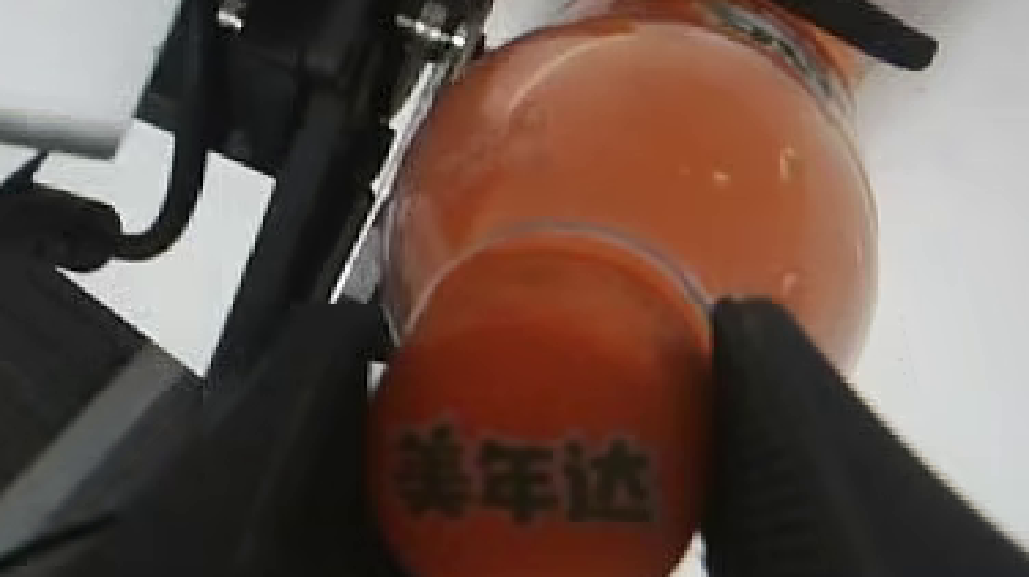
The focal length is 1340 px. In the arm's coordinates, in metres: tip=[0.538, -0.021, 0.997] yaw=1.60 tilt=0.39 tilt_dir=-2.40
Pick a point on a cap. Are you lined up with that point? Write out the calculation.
Cap: at (540, 463)
Where the gripper would land: (546, 403)
Offset right in the image: about 0.004 m
Offset up in the image: about 0.001 m
Image right, in the arm's axes = (cos(yaw), sin(yaw)) = (cos(1.60), sin(1.60)) = (-0.029, 1.000)
Image up, in the arm's axes = (-sin(yaw), cos(yaw)) = (-1.000, -0.029)
Move = offset right * image right + offset up * image up = 0.004 * (-0.029, 1.000) + 0.001 * (-1.000, -0.029) = (-0.001, 0.004) m
Target = tip + move = (0.538, -0.021) + (-0.001, 0.004) = (0.537, -0.017) m
Length of the move = sqrt((-0.001)^2 + 0.004^2) = 0.004 m
Lined up (within 0.02 m)? 0.004 < 0.02, so yes
